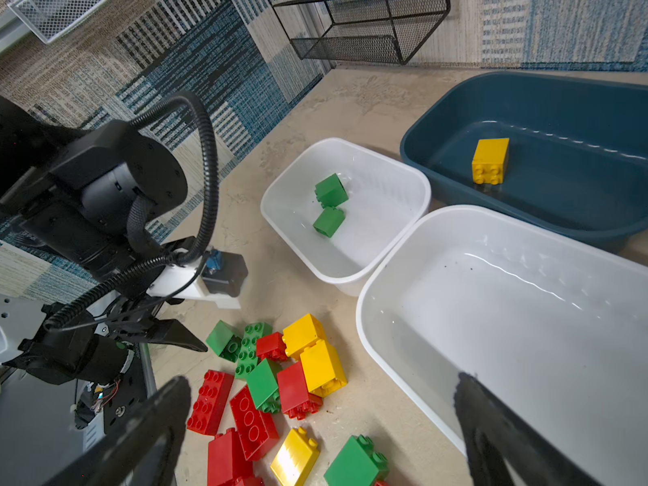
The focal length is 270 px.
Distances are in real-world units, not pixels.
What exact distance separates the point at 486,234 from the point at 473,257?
1.52 inches

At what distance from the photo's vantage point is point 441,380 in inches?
10.01

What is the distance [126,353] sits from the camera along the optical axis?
18.13 inches

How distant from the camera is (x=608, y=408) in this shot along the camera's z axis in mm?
200

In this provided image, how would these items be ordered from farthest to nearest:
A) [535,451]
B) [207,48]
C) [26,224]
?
[207,48] → [26,224] → [535,451]

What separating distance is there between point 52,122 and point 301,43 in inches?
20.89

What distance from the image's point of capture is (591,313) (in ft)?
0.747

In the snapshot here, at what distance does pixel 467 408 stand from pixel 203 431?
0.340 m

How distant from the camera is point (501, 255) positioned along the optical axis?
26.7 cm

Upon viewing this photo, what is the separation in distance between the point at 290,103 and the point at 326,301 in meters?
0.611

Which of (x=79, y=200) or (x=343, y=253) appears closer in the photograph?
(x=79, y=200)

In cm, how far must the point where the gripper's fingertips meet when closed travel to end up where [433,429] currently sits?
20.6

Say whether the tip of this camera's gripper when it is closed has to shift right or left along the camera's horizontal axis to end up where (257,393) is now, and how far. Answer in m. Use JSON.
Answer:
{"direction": "left", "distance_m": 0.071}

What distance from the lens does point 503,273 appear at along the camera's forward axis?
276 millimetres

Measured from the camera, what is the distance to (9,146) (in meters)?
0.198

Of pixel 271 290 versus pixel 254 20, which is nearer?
pixel 271 290

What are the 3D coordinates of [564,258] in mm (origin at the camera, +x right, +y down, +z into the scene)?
(191, 11, 216)

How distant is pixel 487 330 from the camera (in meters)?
0.258

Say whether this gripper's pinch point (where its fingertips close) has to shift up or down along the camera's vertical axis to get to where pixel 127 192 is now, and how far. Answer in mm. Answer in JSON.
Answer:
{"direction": "up", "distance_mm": 85}

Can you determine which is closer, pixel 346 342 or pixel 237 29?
pixel 346 342

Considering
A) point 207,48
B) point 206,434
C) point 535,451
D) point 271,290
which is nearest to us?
point 535,451

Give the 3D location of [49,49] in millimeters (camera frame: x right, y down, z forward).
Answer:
(-493, -327, 483)

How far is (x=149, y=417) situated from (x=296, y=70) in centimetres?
82.7

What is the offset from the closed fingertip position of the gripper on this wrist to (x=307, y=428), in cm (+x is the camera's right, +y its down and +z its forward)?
(-1.6, 13.3, 19.4)

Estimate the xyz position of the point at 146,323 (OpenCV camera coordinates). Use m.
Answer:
(-0.166, 0.071, 0.257)

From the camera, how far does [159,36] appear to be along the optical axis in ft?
1.833

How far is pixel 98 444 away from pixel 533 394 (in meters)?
0.281
